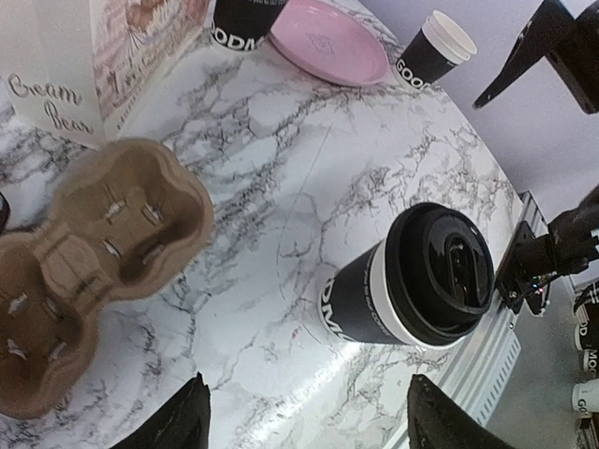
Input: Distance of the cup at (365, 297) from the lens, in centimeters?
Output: About 19.0 centimeters
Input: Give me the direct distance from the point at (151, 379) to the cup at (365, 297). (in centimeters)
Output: About 16.1 centimeters
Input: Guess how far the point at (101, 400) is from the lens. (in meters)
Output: About 0.168 meters
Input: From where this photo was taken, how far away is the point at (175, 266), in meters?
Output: About 0.187 meters
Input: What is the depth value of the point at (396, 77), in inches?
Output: About 18.1 inches
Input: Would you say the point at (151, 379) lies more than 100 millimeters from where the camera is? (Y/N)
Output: Y
